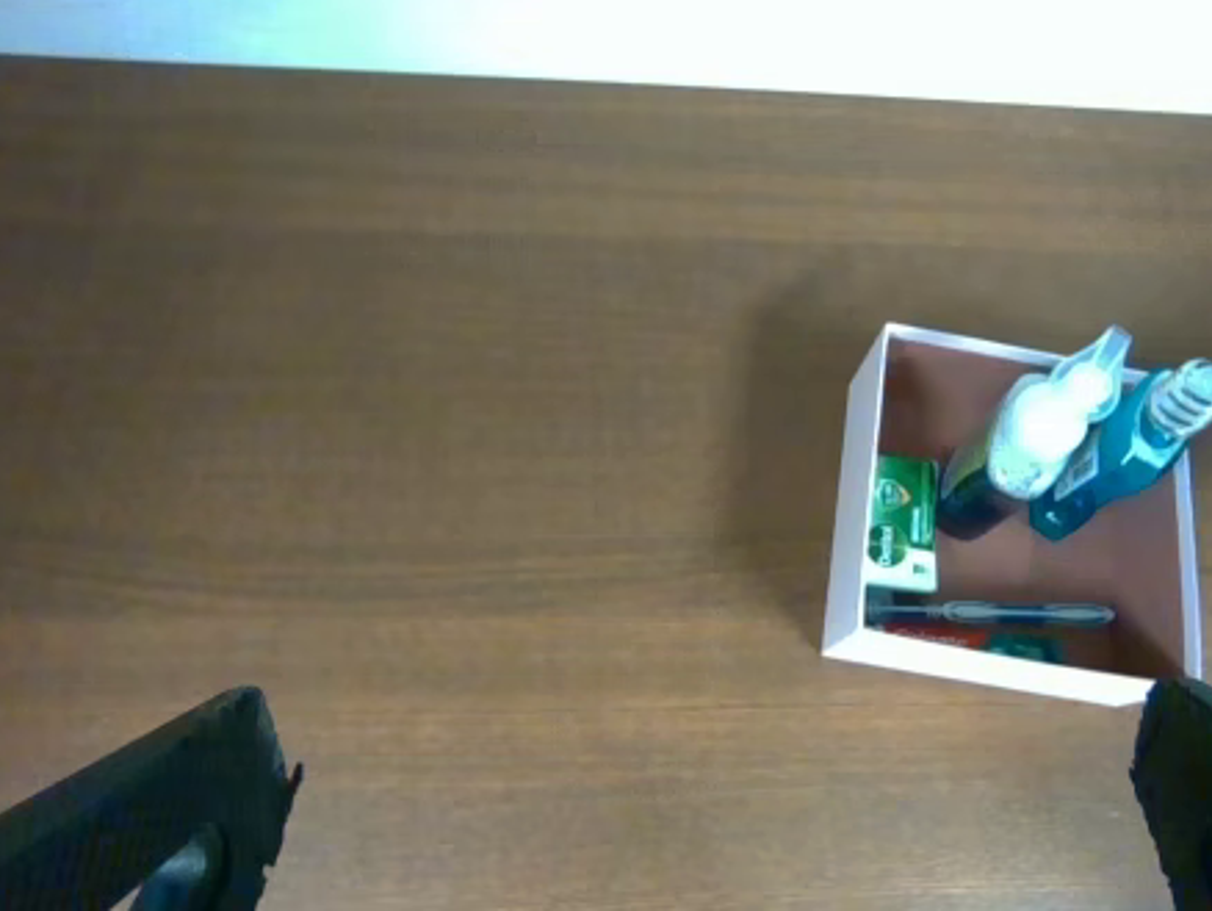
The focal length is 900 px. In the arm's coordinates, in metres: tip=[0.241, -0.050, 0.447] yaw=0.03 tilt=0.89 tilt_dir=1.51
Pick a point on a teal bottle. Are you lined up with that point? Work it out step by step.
Teal bottle: at (1177, 400)
Where the gripper would land if lowered straight down: (627, 807)
Error right in the image ≈ 0.269 m
Error up in the image ≈ 0.195 m
Image right, in the arm's axes = (cos(yaw), sin(yaw)) = (cos(0.03), sin(0.03)) = (1.000, 0.030)
Image up, in the arm's axes = (-sin(yaw), cos(yaw)) = (-0.030, 1.000)
Move = error right · image right + error up · image up = 0.269 · (1.000, 0.030) + 0.195 · (-0.030, 1.000) = (0.263, 0.203) m
New position = tip + move = (0.241, -0.050) + (0.263, 0.203) = (0.504, 0.153) m
Distance to move = √(0.263² + 0.203²) = 0.332 m
Lined up (within 0.02 m)? 0.332 ≥ 0.02, so no
